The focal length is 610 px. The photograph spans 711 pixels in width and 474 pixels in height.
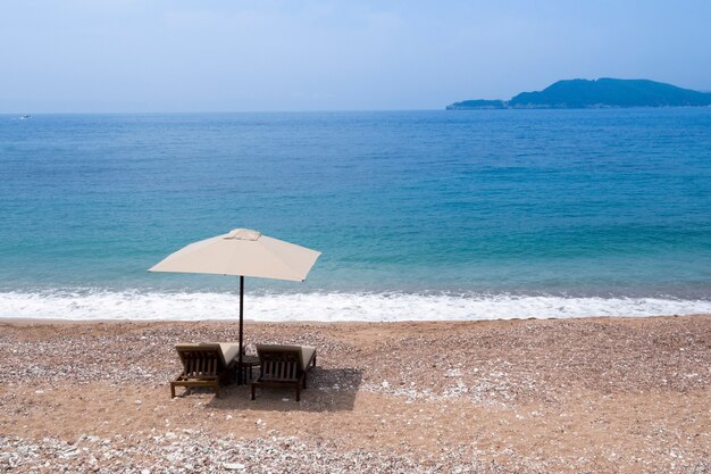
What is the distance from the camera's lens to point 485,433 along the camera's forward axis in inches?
340

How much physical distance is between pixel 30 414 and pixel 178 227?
20.4 metres

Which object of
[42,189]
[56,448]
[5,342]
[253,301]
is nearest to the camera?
[56,448]

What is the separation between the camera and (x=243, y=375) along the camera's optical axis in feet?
36.1

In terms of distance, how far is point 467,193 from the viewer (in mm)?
38688

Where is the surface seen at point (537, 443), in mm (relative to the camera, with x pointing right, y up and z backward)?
(2474, -2805, -8328)

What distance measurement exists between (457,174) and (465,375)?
1522 inches

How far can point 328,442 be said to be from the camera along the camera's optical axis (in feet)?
27.3

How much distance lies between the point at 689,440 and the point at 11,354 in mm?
12166

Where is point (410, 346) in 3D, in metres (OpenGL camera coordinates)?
(1.15, -2.28, -12.80)

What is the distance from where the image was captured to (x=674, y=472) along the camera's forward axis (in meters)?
7.58

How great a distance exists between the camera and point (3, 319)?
54.6 ft

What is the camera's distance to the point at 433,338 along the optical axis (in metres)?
13.4

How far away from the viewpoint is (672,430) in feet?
28.8

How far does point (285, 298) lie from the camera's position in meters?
18.7

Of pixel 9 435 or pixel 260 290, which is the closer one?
pixel 9 435

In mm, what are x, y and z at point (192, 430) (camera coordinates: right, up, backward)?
(-2316, -2743, -8719)

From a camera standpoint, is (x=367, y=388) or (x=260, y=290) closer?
(x=367, y=388)

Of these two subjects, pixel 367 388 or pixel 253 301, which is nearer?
pixel 367 388

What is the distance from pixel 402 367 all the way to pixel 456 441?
314cm

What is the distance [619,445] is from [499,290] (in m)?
11.2

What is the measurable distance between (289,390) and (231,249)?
8.56 feet

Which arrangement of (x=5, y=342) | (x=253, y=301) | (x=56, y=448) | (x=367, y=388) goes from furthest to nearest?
(x=253, y=301), (x=5, y=342), (x=367, y=388), (x=56, y=448)
